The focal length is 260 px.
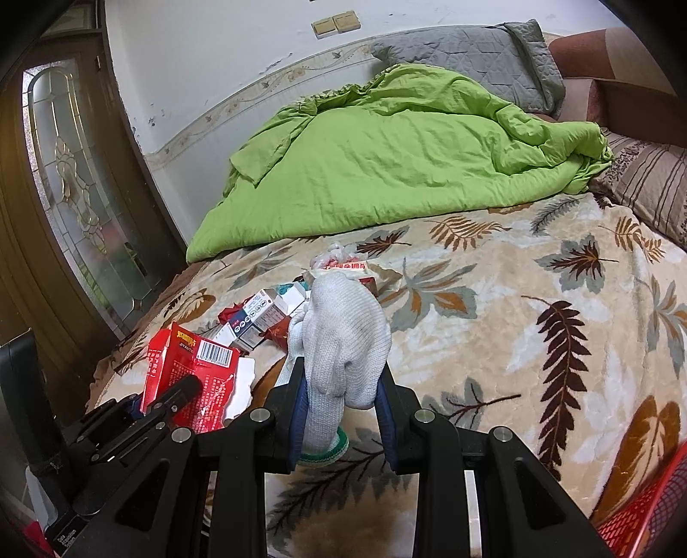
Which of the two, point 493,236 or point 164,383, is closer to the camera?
point 164,383

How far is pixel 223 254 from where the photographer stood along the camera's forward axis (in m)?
0.74

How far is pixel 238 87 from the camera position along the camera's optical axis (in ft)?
2.51

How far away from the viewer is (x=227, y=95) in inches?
30.92

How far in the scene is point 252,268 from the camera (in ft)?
1.90

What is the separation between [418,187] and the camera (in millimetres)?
553

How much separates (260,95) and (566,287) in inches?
44.24

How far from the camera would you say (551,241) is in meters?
0.32

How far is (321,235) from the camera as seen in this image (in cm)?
62.5

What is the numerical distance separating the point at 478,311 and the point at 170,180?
1.40 meters

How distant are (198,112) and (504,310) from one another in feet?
4.25

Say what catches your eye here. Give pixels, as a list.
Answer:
- red mesh basket [644, 515]
- white knit glove [343, 340]

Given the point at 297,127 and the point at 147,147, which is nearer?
the point at 297,127

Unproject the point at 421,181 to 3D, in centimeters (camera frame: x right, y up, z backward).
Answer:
(19.4, 26.9, -55.3)

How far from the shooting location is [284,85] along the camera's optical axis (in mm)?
754

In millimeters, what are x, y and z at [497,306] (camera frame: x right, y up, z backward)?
(179, -12, -259)

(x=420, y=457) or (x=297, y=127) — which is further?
(x=297, y=127)

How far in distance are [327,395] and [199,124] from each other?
126.9cm
